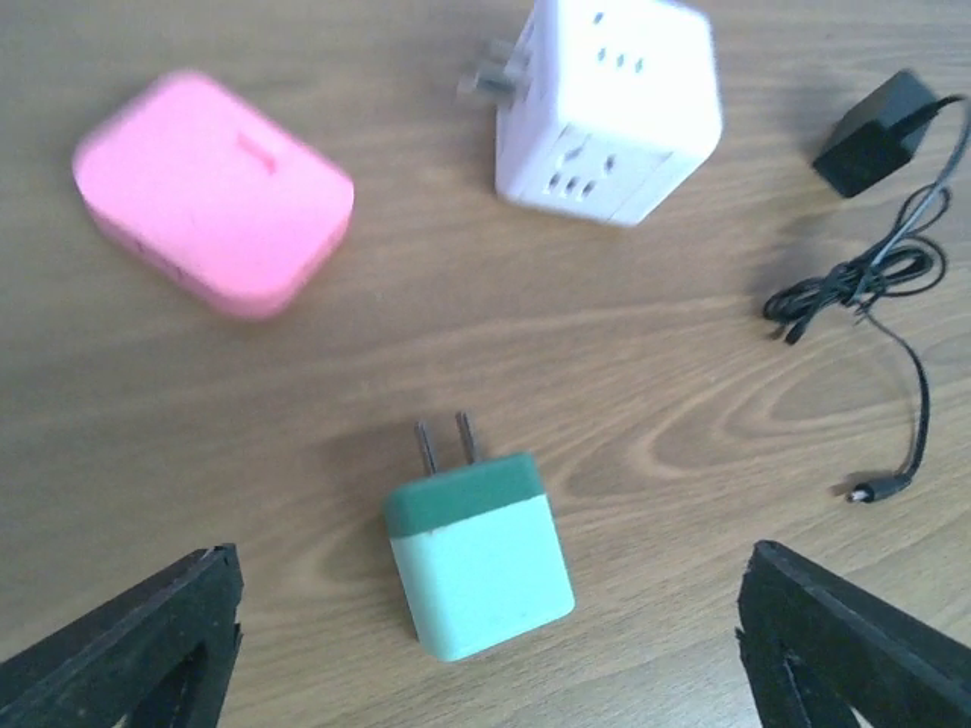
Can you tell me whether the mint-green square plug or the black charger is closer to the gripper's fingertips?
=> mint-green square plug
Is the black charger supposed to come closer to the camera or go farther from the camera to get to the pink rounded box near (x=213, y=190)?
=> closer
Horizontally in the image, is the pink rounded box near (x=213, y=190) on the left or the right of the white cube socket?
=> left
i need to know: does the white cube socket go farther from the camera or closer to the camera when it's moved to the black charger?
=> farther
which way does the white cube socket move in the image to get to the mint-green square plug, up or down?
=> down
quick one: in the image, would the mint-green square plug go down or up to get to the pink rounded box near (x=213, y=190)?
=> up
